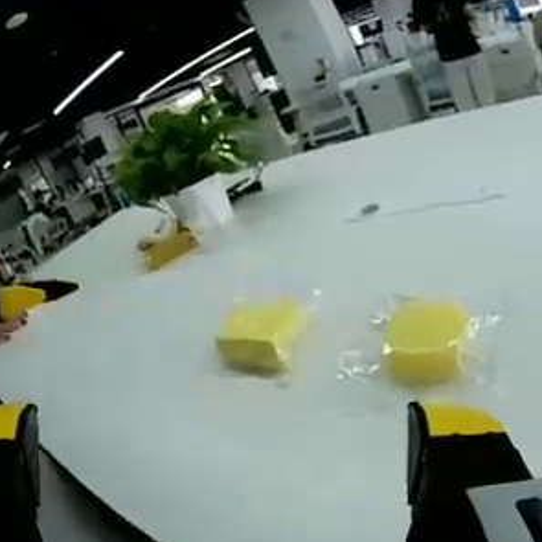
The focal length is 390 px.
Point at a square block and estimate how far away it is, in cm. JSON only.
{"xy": [261, 333], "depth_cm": 41.4}
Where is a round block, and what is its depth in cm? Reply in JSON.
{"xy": [429, 338], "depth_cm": 28.5}
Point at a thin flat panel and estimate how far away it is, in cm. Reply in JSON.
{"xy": [430, 203], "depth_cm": 57.8}
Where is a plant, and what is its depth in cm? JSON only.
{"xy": [182, 153], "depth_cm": 88.8}
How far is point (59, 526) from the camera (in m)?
0.277
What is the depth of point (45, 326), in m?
0.927
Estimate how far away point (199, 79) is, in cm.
577.0
